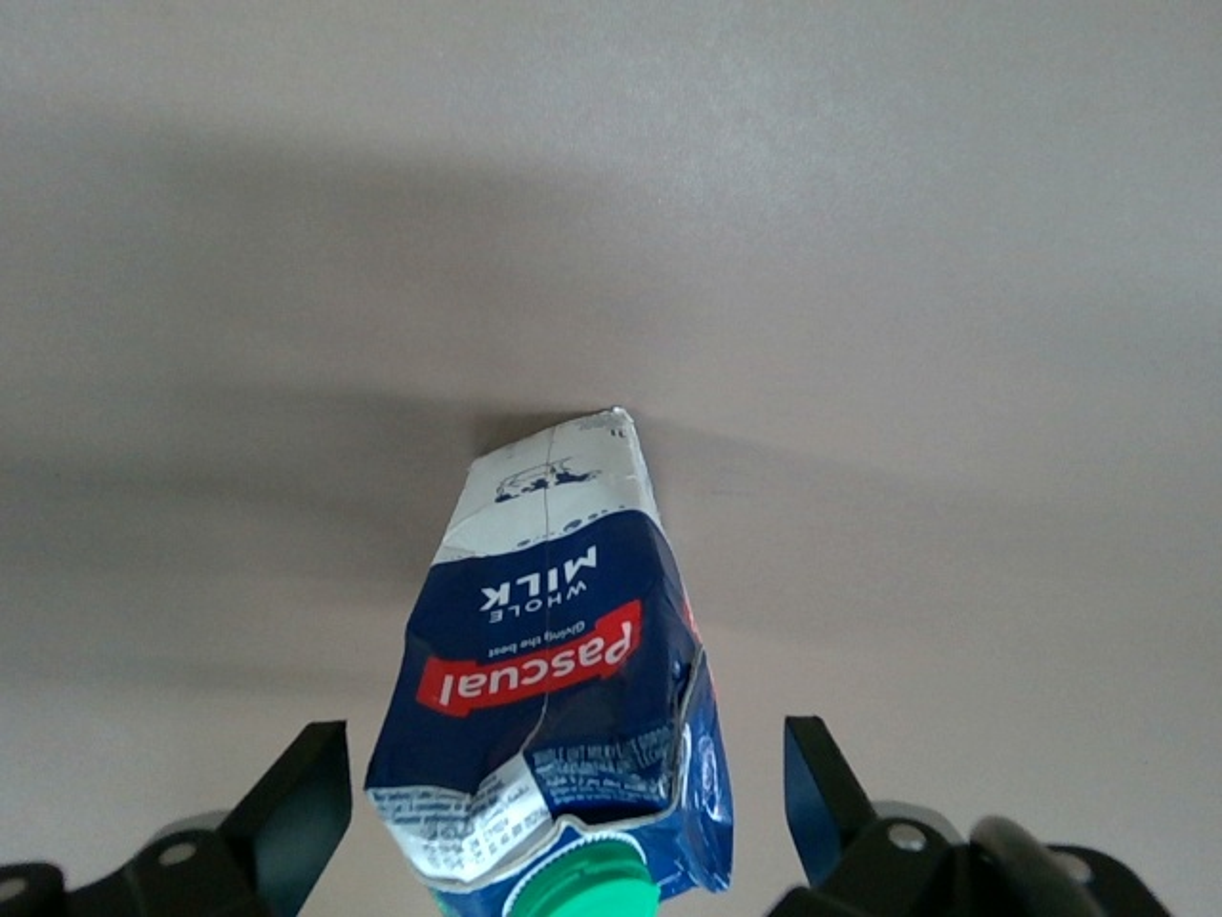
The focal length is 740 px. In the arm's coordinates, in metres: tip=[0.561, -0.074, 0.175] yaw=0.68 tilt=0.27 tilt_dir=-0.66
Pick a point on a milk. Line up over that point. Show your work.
Milk: pixel (554, 661)
Spot straight below the gripper: (567, 730)
Offset right in the picture ≈ -0.001 m
Offset up in the picture ≈ 0.016 m
Picture right, in the arm's axes = (cos(yaw), sin(yaw)) = (cos(0.68), sin(0.68)) = (0.778, 0.629)
Picture up, in the arm's axes = (-sin(yaw), cos(yaw)) = (-0.629, 0.778)
Move = offset right × picture right + offset up × picture up = -0.001 × (0.778, 0.629) + 0.016 × (-0.629, 0.778) = (-0.011, 0.012) m
Target = tip + move = (0.561, -0.074) + (-0.011, 0.012) = (0.550, -0.062) m
Distance to move = √((-0.011)² + 0.012²) = 0.016 m
Lined up before moving (within 0.02 m)? 0.016 < 0.02, so yes
